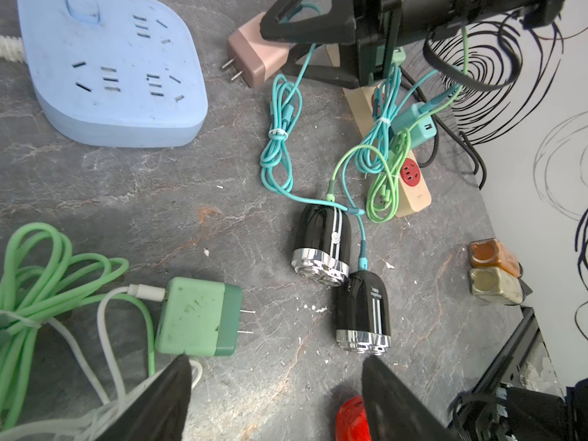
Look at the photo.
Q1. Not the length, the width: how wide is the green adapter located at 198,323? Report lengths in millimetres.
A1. Approx. 48 millimetres

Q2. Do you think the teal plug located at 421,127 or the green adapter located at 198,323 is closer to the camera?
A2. The green adapter

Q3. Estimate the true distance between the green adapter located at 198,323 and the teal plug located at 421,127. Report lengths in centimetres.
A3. Approx. 29.0 centimetres

